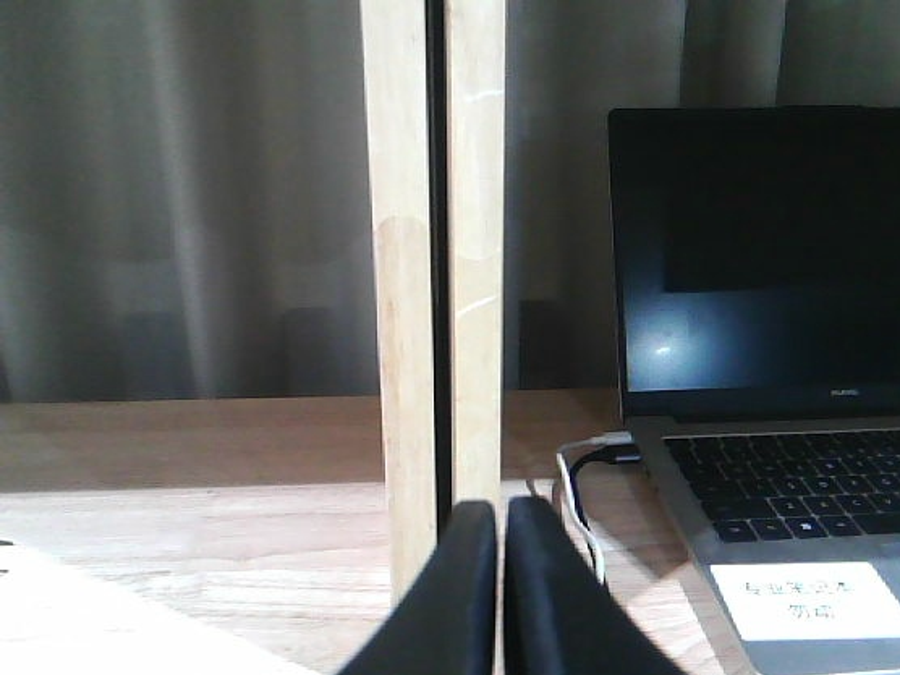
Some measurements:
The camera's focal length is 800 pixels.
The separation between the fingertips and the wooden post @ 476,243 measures 0.16 m.
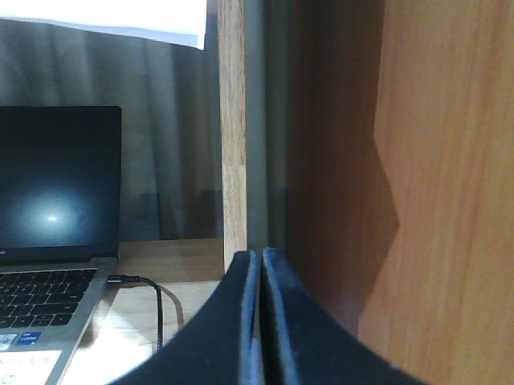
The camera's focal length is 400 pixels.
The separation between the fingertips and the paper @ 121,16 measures 0.15 m.
